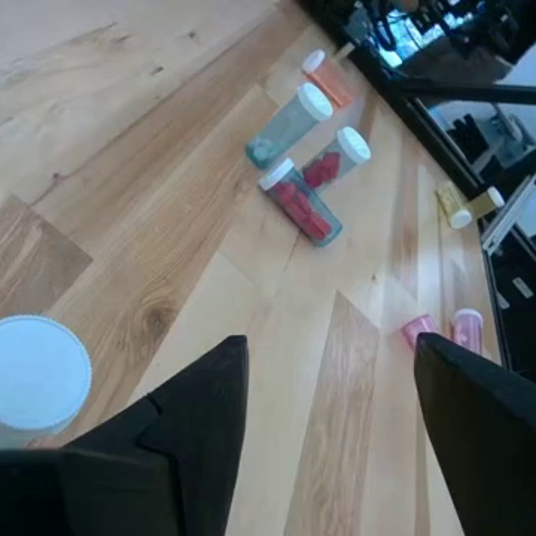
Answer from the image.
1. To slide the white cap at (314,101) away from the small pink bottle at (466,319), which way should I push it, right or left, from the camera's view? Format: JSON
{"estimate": "left"}
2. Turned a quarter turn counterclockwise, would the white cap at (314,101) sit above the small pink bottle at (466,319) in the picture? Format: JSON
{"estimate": "no"}
